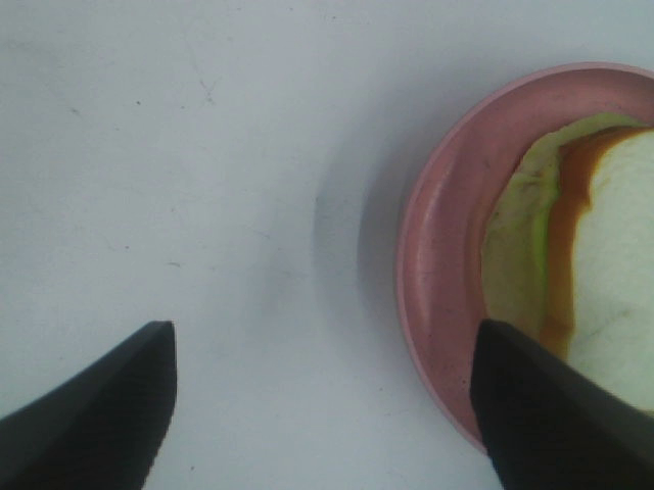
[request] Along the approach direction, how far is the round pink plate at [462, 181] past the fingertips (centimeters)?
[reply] ~15.4 cm.
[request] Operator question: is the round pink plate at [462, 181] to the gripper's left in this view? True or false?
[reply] False.
